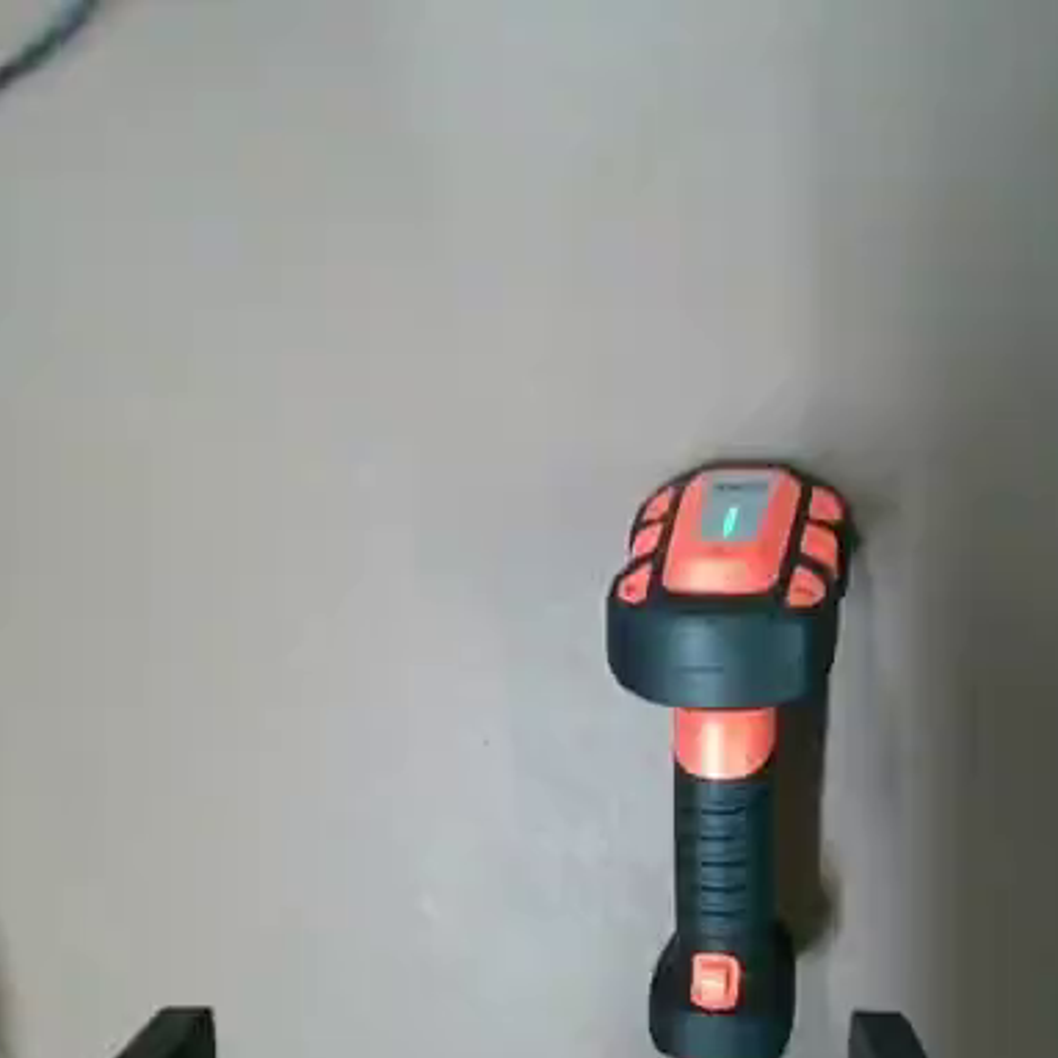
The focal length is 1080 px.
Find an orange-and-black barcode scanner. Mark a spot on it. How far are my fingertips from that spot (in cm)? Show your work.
Where the fingertips would meet: at (539, 1026), depth ~ 15.6 cm
Orange-and-black barcode scanner: at (725, 747), depth ~ 33.1 cm
Forward = object depth - fingertip depth = 33.1 - 15.6 = 17.5 cm
Right of the fingertips ~ 4.8 cm
Down from the fingertips ~ -2.9 cm
Total distance = sqrt(forward**2 + right**2 + down**2) = sqrt(17.5**2 + 4.8**2 + (-2.9)**2) = 18.4 cm
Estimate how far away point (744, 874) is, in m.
0.34
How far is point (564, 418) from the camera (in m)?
0.39
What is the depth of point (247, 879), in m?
0.46
